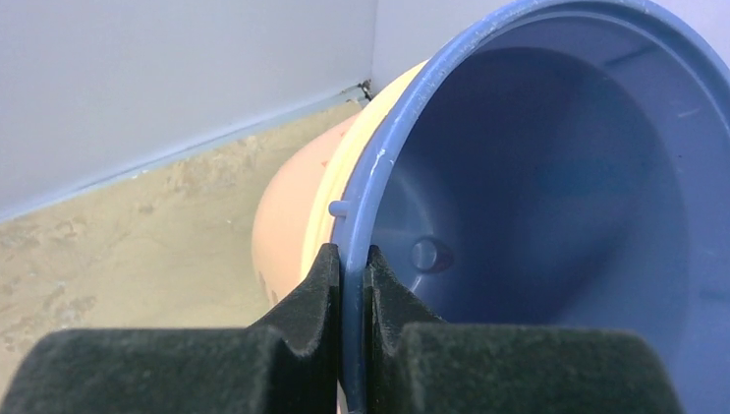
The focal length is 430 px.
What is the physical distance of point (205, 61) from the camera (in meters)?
0.609

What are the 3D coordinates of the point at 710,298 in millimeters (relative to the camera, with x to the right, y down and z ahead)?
(160, 42, 197)

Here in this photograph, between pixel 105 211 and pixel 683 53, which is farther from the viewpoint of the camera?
pixel 105 211

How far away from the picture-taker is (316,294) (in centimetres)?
9.6

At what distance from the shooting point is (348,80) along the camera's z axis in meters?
0.781

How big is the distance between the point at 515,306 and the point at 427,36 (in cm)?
44.2

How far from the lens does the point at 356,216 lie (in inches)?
4.65

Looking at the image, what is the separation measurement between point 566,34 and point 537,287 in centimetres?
12.7

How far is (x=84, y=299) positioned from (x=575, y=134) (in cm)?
67.2

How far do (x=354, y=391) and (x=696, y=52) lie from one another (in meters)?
0.184

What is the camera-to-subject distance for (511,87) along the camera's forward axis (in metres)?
0.197

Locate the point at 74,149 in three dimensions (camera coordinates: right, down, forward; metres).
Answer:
(-0.441, -0.086, 0.627)

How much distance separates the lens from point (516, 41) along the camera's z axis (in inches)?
6.93

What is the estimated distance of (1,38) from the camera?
46.3cm

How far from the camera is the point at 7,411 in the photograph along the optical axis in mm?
30

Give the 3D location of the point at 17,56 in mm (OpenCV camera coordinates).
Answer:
(-410, -177, 485)

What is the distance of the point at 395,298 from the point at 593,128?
0.536 feet

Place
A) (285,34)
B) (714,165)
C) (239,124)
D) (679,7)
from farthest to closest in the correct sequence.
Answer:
1. (239,124)
2. (285,34)
3. (679,7)
4. (714,165)

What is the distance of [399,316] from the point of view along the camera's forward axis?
84 millimetres

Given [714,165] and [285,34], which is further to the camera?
[285,34]

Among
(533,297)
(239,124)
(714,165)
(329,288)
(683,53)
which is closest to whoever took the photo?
(329,288)

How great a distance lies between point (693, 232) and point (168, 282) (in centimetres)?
62.3

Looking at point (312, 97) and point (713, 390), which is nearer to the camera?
point (713, 390)
